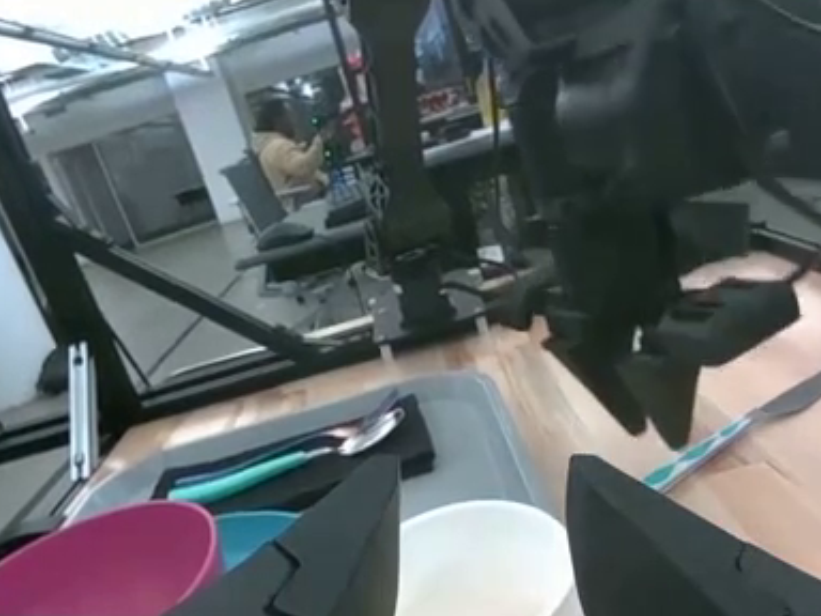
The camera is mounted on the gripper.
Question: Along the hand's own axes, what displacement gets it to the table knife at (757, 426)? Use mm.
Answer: Right: 209 mm / down: 139 mm / forward: 303 mm

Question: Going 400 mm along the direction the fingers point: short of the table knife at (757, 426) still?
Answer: No

